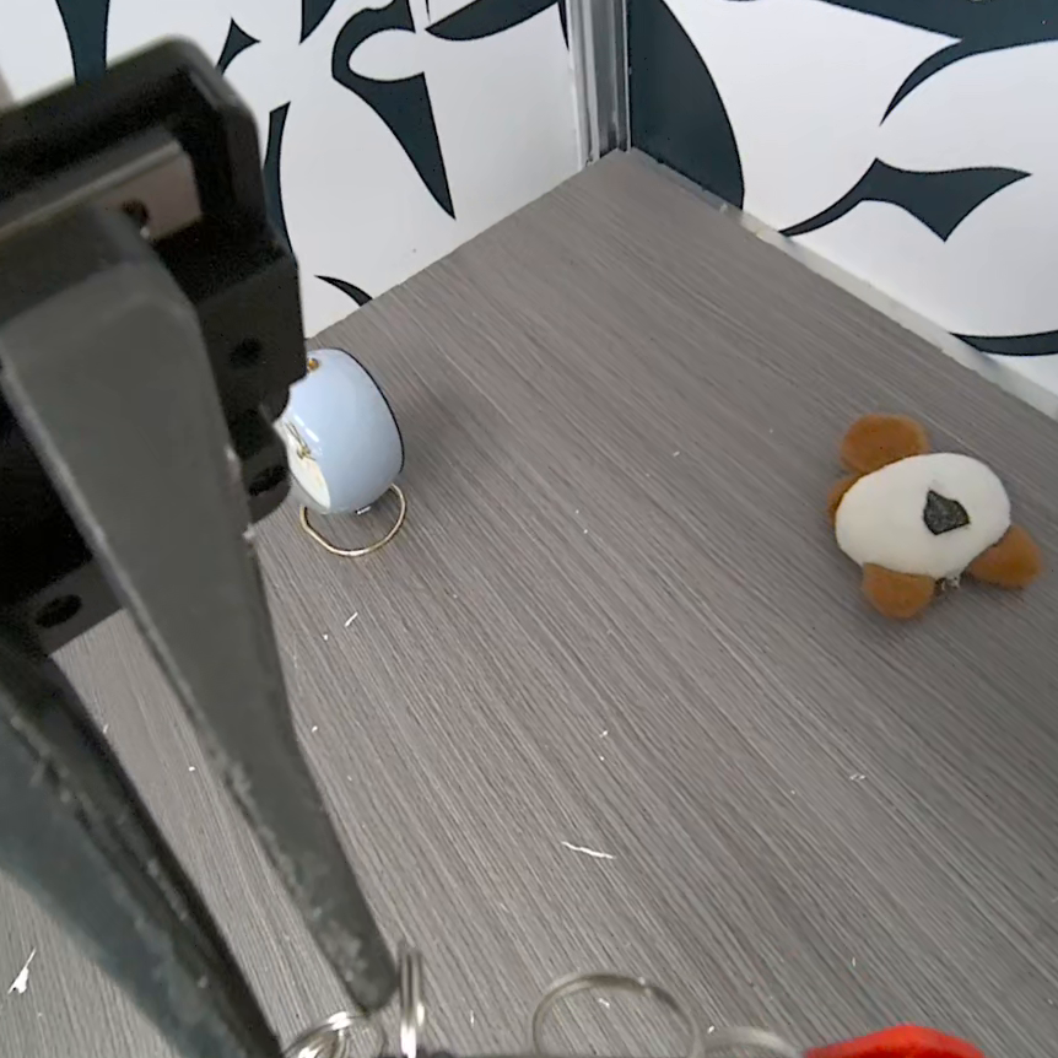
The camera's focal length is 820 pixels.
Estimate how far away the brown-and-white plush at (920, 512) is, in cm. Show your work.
Physical size: about 9.7 cm
Edge pixels: (870, 415), (956, 582)
Apparent size = sqrt((956 - 870)^2 + (582 - 415)^2) = 188 px
Depth = focal length * physical size / apparent size = 820 * 9.7 / 188 = 42.3 cm
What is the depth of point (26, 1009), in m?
0.413
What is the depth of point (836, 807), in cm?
36.7
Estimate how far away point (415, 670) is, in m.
0.460
